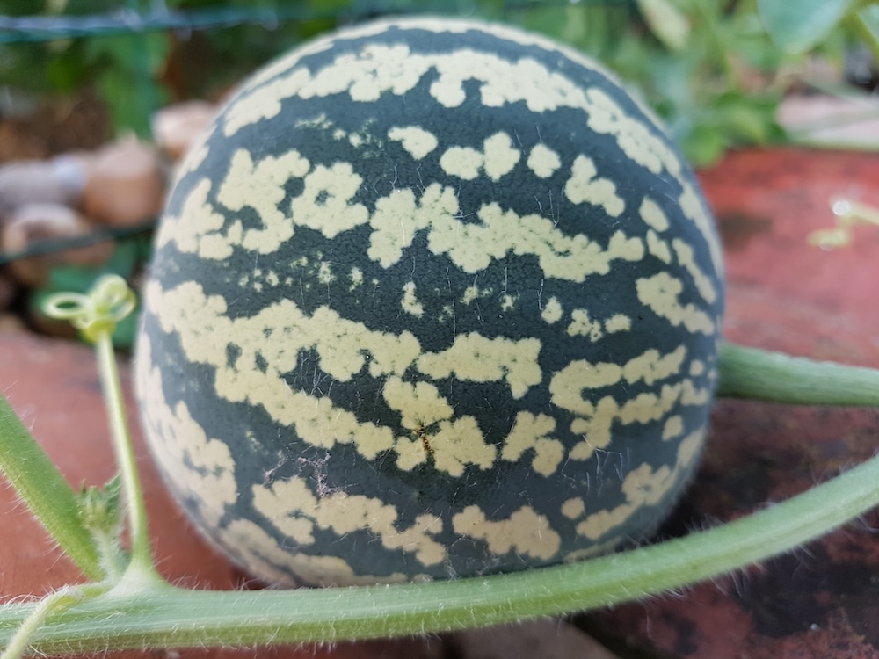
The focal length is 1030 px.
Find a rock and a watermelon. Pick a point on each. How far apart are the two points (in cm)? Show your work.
Rock: pixel (125, 184), depth ≈ 38.6 cm
Watermelon: pixel (430, 312), depth ≈ 17.9 cm
Difference in the image plane ≈ 12.7 cm
Depth difference = 38.6 - 17.9 = 20.7 cm
Straight-line distance = √(difference in the image plane² + depth difference²) = √(12.7² + 20.7²) = 24.3 cm
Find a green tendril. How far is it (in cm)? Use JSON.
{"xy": [94, 307], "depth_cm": 22.1}
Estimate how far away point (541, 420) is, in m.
0.182
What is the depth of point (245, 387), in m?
0.185
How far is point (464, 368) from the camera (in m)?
0.179
